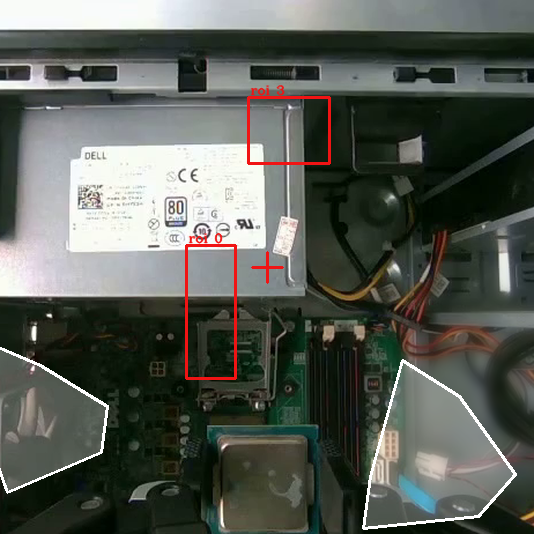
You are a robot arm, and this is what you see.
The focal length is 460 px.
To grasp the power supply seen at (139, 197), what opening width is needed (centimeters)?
7.9 cm
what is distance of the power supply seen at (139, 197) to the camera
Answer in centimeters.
18.2 cm
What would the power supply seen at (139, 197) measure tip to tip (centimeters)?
12.1 cm
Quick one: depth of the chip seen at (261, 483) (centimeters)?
15.0 cm
